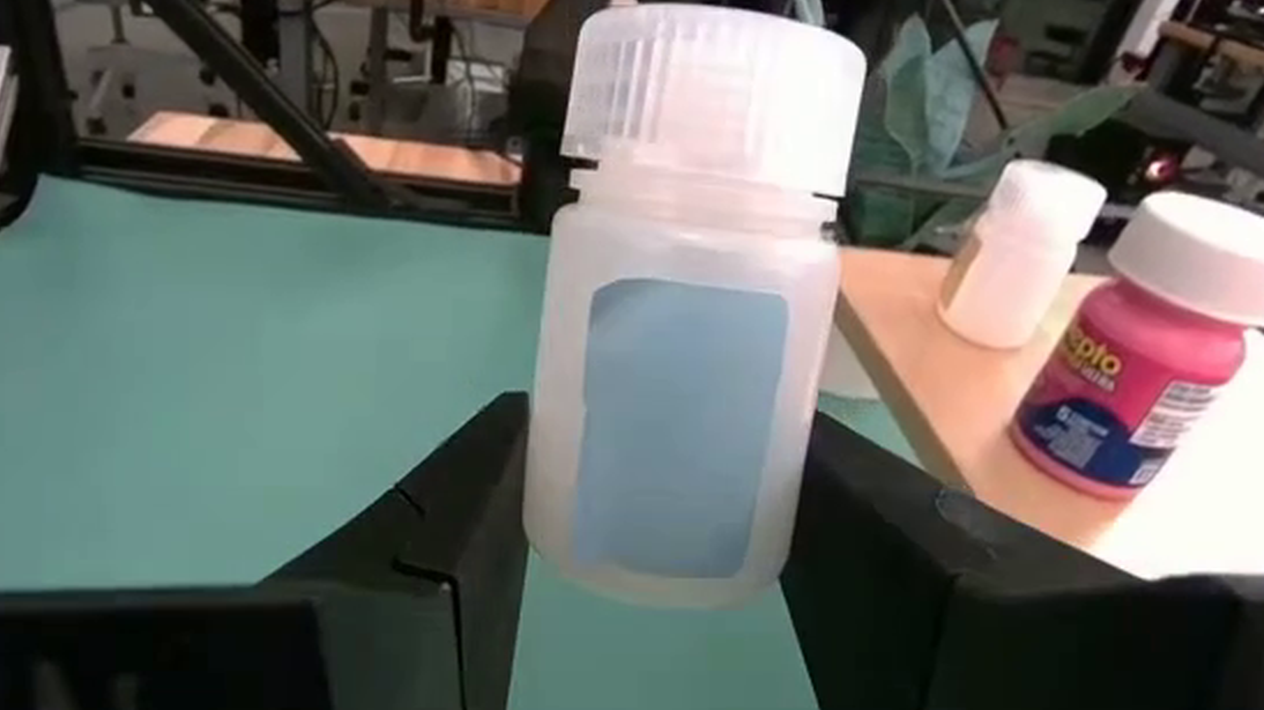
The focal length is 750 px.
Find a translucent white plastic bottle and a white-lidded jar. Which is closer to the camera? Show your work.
Translucent white plastic bottle: at (692, 290), depth: about 7.6 cm
White-lidded jar: at (1036, 220), depth: about 24.8 cm
Compare the depths: 7.6 < 24.8
Closer: translucent white plastic bottle
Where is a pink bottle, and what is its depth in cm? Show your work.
Pixel: (1214, 267)
Edges: (1054, 478), (1247, 212)
Span in pixels = sqrt((1247 - 1054)^2 + (478 - 212)^2) = 329 px
Real span: about 8.3 cm
Distance from the camera = focal length * real span / span in pixels = 750 * 8.3 / 329 = 18.9 cm
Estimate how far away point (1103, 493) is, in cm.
20.5
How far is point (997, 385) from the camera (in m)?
0.25
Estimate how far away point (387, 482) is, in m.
0.36
